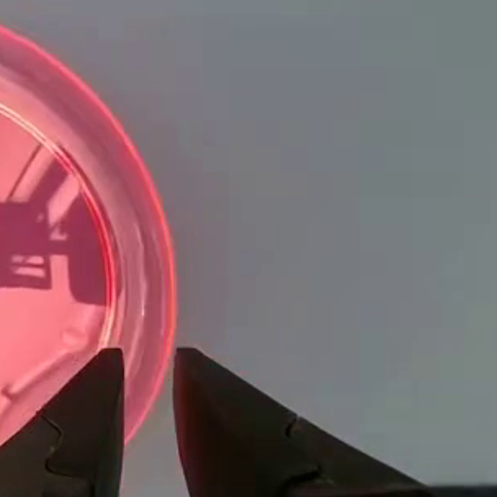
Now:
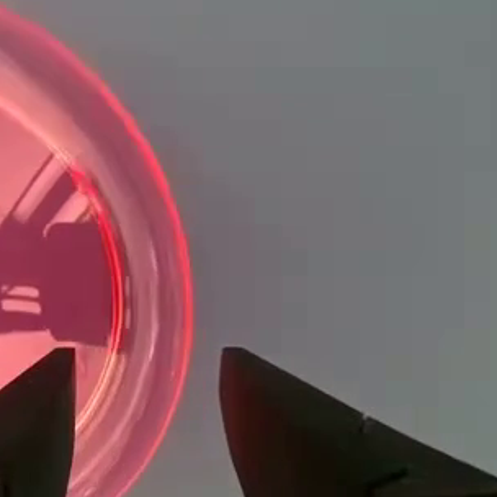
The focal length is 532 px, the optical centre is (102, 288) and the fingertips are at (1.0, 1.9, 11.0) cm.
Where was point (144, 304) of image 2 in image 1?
[133, 272]
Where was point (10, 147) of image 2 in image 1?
[4, 141]
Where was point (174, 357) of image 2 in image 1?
[162, 318]
